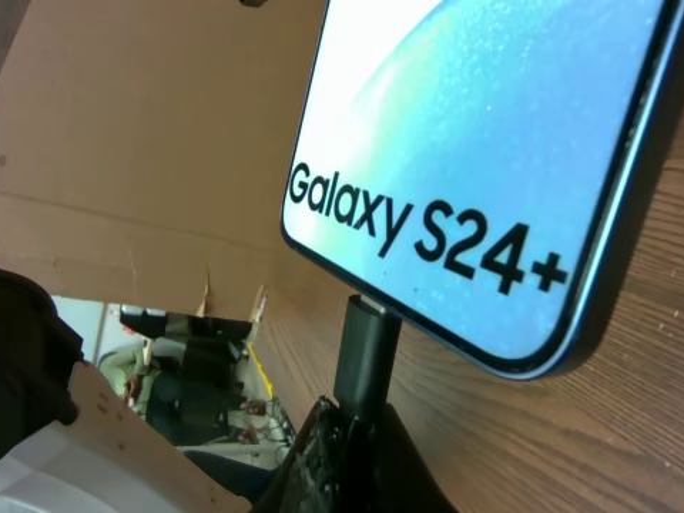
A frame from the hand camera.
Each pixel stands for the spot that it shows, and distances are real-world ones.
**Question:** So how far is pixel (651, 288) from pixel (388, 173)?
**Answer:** Roughly 25.7 centimeters.

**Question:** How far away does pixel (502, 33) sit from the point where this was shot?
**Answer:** Roughly 6.1 centimeters.

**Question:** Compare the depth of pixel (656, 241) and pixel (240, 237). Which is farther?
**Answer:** Pixel (240, 237).

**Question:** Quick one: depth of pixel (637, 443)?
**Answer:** Roughly 25.3 centimeters.

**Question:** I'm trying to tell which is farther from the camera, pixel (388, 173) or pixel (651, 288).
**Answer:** Pixel (651, 288).

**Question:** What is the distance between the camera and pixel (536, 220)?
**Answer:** Roughly 5.4 centimeters.

